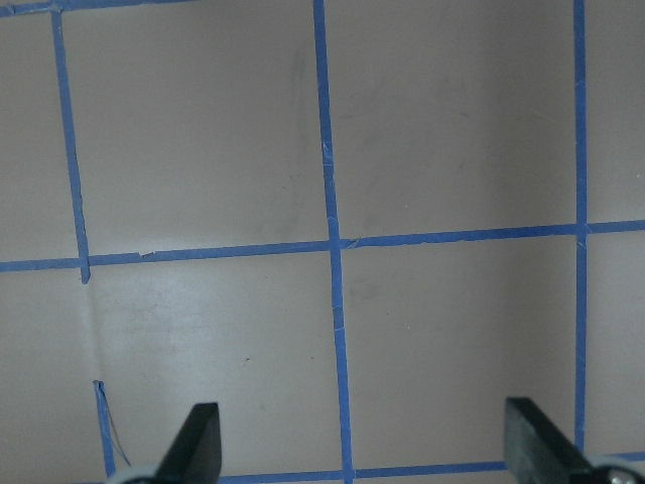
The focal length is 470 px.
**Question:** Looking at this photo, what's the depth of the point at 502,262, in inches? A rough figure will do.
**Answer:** 18 in

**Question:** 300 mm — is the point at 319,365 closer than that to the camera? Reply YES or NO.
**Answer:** NO

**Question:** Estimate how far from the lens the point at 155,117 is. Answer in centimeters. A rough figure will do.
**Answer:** 44 cm

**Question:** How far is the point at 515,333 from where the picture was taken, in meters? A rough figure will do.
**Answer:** 0.46 m

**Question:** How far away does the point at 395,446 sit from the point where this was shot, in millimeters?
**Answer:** 480 mm

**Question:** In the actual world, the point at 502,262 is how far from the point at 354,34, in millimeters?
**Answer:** 257 mm

